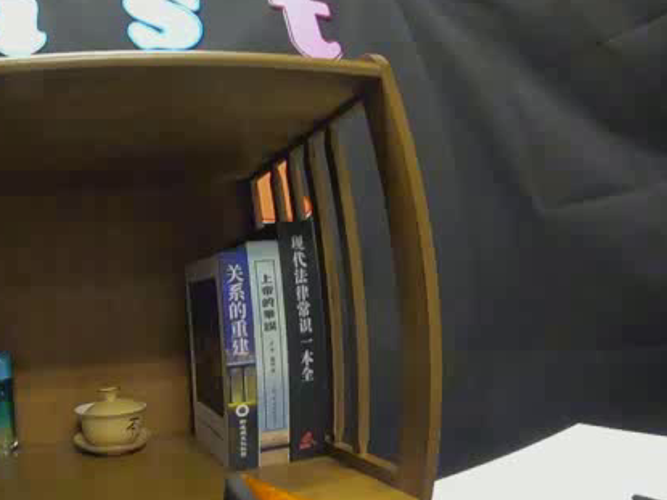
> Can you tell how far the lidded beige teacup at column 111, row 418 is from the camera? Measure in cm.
roughly 52.9 cm
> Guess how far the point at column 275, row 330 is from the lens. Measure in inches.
roughly 20.9 in
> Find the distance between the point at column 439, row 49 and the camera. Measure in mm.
roughly 1781 mm
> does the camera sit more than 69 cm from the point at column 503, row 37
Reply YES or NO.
YES
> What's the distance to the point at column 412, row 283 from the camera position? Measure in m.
roughly 0.438 m
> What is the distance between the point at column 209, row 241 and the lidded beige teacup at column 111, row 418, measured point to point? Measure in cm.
roughly 31.0 cm
